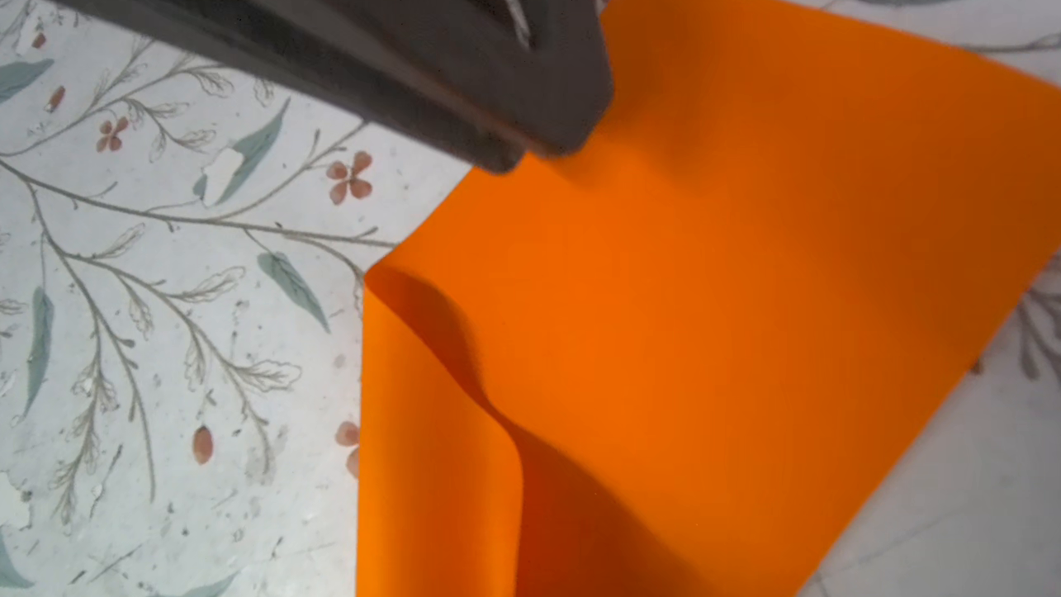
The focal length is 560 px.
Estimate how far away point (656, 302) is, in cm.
10.9
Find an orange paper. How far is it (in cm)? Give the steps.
Pixel: (677, 324)
Edges: (411, 236), (825, 551)
Apparent span = sqrt((825 - 411)^2 + (551 - 236)^2) = 520 px
Actual span ≈ 10.0 cm
Distance = focal length * actual span / apparent span = 560 * 10.0 / 520 = 10.8 cm
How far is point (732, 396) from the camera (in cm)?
10.0
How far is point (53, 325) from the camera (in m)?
0.151
